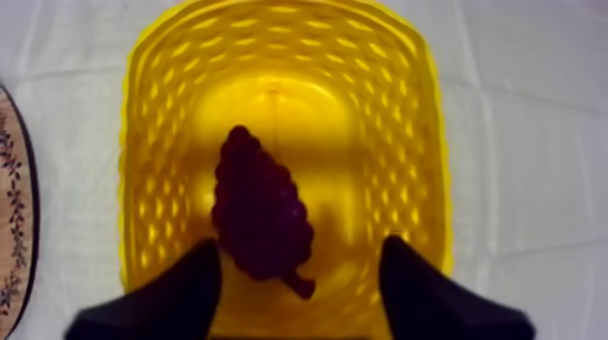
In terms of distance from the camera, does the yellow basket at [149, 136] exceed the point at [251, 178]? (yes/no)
no
